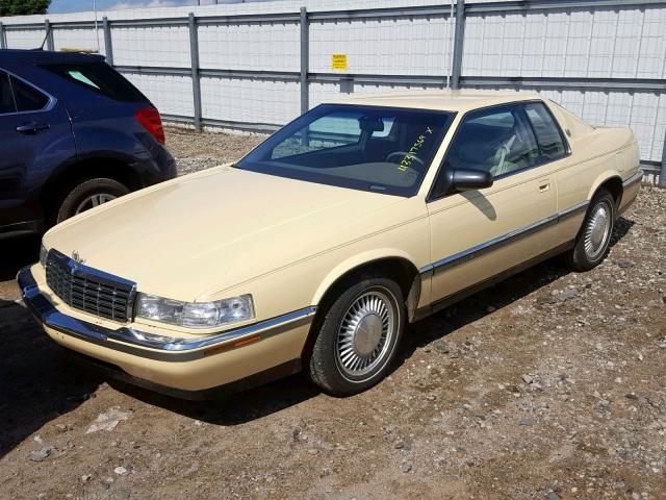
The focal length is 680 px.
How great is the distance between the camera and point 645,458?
3.29 meters

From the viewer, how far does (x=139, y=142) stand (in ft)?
20.0

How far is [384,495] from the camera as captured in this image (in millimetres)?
3018

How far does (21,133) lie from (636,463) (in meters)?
4.87

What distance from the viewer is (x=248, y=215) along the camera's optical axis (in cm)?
379

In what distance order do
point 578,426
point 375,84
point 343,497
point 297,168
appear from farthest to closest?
point 375,84 > point 297,168 > point 578,426 > point 343,497

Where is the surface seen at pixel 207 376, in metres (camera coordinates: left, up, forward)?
(0.58, -0.58, 3.15)

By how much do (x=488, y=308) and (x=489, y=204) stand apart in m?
1.11

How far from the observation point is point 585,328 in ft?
15.8

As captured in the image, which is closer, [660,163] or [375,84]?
[660,163]

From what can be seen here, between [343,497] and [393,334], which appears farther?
[393,334]

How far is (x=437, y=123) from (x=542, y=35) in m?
5.93

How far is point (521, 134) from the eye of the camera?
197 inches

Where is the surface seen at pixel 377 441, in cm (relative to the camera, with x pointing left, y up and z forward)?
(-22, -96, 343)

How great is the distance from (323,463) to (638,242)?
488cm

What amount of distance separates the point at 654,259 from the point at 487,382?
314cm

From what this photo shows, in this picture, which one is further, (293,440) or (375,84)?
(375,84)

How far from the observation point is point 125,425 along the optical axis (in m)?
3.58

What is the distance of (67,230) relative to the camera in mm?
4051

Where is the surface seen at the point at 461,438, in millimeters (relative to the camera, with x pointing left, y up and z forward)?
(-654, -956, 3471)

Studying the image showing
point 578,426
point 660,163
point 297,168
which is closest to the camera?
point 578,426

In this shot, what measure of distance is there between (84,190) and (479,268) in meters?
3.42

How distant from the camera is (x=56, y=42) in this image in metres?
17.7
